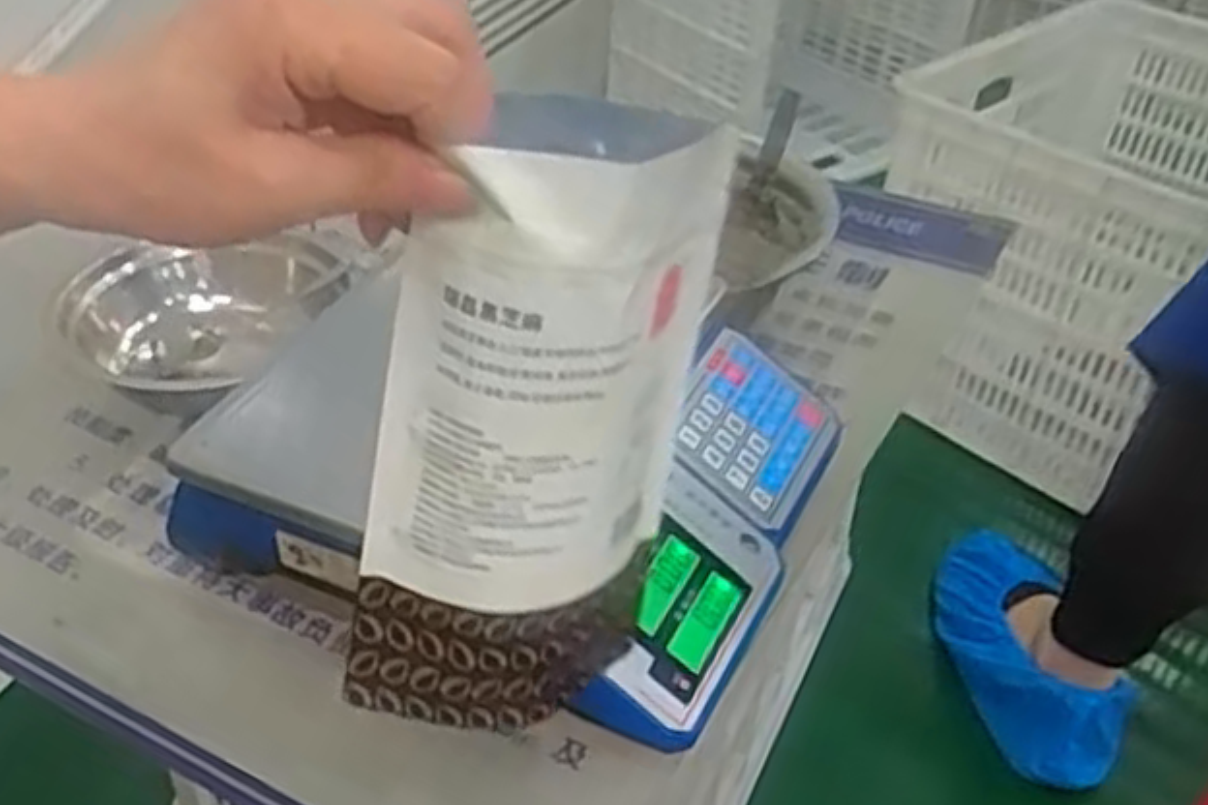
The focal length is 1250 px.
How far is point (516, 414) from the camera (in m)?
0.391
